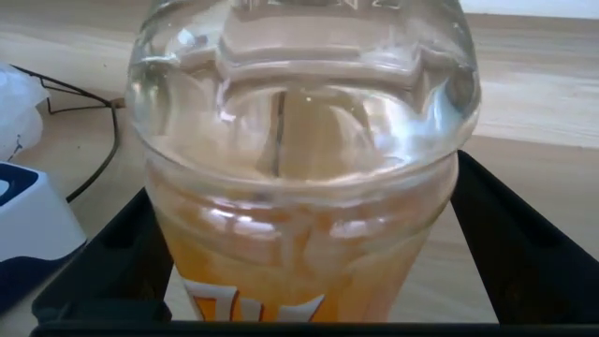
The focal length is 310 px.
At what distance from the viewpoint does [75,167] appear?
32.9 centimetres

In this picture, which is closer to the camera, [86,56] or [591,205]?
[591,205]

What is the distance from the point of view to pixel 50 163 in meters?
0.336

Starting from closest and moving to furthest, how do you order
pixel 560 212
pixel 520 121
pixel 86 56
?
1. pixel 560 212
2. pixel 520 121
3. pixel 86 56

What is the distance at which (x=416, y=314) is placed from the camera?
19.8 cm

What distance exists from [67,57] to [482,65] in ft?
2.087

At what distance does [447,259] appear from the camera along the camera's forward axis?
0.765ft

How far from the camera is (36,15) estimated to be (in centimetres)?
49.6

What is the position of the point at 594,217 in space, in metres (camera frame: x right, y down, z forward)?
(0.270, 0.043, 0.275)

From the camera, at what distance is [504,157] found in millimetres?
354

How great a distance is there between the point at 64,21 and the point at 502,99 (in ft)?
2.126

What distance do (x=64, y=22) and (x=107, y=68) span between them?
89 millimetres

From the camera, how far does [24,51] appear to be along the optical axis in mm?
550

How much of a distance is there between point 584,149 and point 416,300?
13.39 inches

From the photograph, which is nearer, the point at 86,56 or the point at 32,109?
the point at 32,109

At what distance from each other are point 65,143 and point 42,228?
0.218m

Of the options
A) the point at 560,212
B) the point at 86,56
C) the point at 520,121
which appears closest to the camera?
the point at 560,212

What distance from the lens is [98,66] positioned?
51.2cm

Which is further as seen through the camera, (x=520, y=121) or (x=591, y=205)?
(x=520, y=121)

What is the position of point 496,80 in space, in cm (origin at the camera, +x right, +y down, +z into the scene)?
(23.4, -10.5, 35.4)

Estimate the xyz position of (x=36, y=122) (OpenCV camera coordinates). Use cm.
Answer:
(-30.7, -5.7, 36.1)

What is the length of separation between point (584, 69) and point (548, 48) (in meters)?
0.046

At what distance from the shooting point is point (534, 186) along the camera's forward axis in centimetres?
31.0
